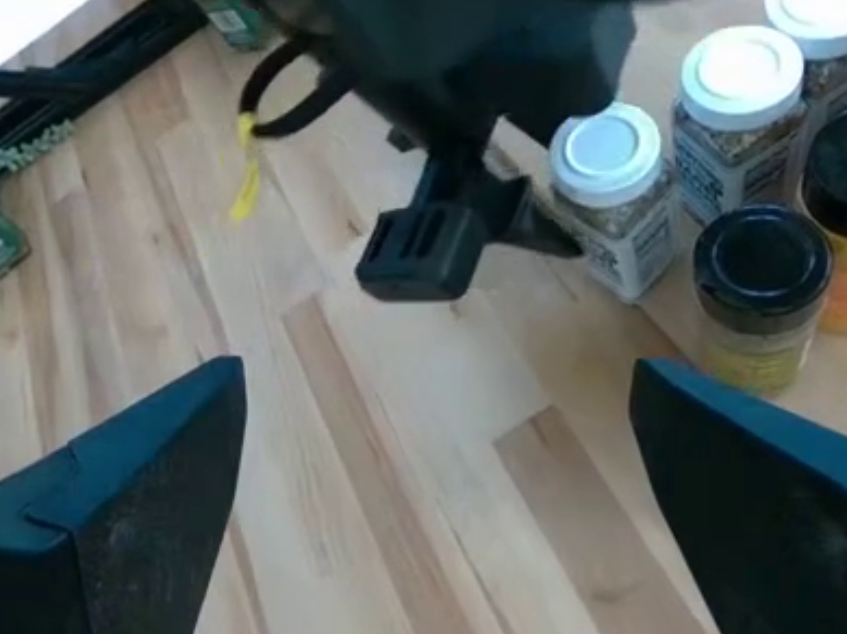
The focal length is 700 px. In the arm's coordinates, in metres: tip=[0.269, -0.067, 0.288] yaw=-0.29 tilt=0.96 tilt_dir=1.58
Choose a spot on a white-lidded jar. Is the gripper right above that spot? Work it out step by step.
White-lidded jar: at (611, 174)
Spot straight below the gripper: (629, 589)
Error right in the picture ≈ 0.031 m (measured in the arm's xy plane; from this camera angle, the point appears left of the landing spot)
Error up in the picture ≈ 0.137 m
Picture right, in the arm's axes = (cos(yaw), sin(yaw)) = (cos(-0.29), sin(-0.29)) = (0.958, -0.286)
Picture up, in the arm's axes = (-sin(yaw), cos(yaw)) = (0.286, 0.958)
Move = error right · picture right + error up · picture up = 0.031 · (0.958, -0.286) + 0.137 · (0.286, 0.958) = (0.069, 0.122) m
Target = tip + move = (0.269, -0.067) + (0.069, 0.122) = (0.338, 0.055) m
Distance to move = √(0.069² + 0.122²) = 0.140 m
Lined up (within 0.02 m)? 0.140 ≥ 0.02, so no
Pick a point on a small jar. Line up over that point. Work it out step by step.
Small jar: at (761, 259)
Spot straight below the gripper: (629, 589)
Error right in the picture ≈ 0.075 m
Error up in the picture ≈ 0.089 m
Picture right, in the arm's axes = (cos(yaw), sin(yaw)) = (cos(-0.29), sin(-0.29)) = (0.958, -0.286)
Picture up, in the arm's axes = (-sin(yaw), cos(yaw)) = (0.286, 0.958)
Move = error right · picture right + error up · picture up = 0.075 · (0.958, -0.286) + 0.089 · (0.286, 0.958) = (0.097, 0.064) m
Target = tip + move = (0.269, -0.067) + (0.097, 0.064) = (0.366, -0.003) m
Distance to move = √(0.097² + 0.064²) = 0.116 m
Lined up before moving (within 0.02 m)? 0.116 ≥ 0.02, so no
